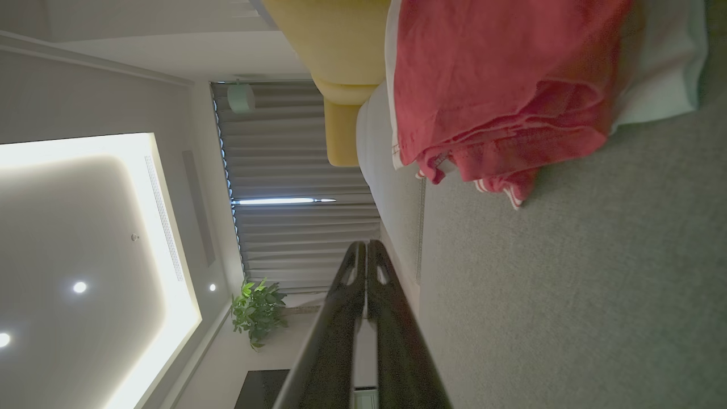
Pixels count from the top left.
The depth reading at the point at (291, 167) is 3.61 metres.
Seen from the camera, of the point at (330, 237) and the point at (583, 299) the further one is the point at (330, 237).
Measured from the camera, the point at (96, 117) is 2.03 metres away.
